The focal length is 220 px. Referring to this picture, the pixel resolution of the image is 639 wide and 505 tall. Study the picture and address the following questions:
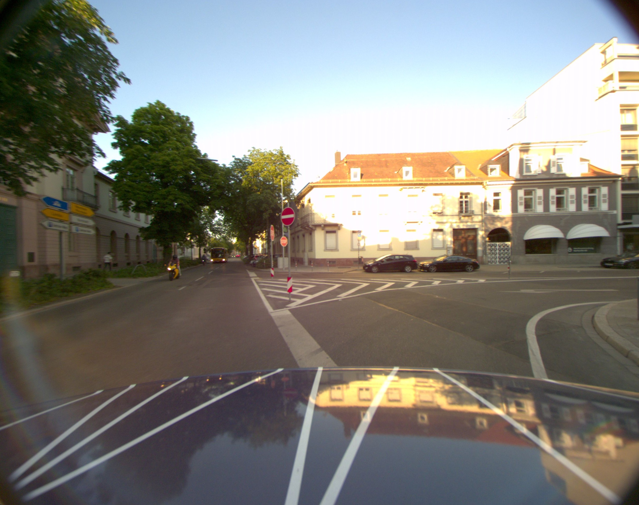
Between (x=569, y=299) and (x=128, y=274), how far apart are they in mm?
24859

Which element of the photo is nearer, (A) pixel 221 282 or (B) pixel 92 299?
(B) pixel 92 299

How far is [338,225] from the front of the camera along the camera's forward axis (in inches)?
870

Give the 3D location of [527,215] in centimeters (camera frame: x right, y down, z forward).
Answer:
(2030, -388, 2208)

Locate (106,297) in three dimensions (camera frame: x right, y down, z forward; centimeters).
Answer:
(-946, 185, 990)

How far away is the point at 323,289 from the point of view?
10.4 m

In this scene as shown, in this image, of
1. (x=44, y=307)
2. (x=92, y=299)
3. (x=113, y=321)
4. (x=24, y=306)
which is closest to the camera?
(x=113, y=321)

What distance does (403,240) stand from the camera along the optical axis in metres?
22.6

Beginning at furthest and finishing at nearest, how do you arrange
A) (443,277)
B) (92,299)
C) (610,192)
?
1. (610,192)
2. (443,277)
3. (92,299)

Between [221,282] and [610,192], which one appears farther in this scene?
[610,192]

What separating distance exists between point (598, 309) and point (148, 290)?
17.5 meters

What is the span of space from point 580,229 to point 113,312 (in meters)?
34.5

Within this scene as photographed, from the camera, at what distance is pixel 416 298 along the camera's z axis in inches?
330

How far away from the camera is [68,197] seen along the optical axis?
17189 millimetres

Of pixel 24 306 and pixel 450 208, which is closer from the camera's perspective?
pixel 24 306

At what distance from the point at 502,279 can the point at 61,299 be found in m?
21.2

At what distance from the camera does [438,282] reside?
12333 mm

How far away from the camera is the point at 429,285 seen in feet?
37.5

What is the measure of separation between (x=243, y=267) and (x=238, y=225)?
9.14m

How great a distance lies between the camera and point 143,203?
18.6 m

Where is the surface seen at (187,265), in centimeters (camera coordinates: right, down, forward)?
(-1735, 141, 2928)

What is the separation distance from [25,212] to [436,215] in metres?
31.5

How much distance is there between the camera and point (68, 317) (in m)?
6.52
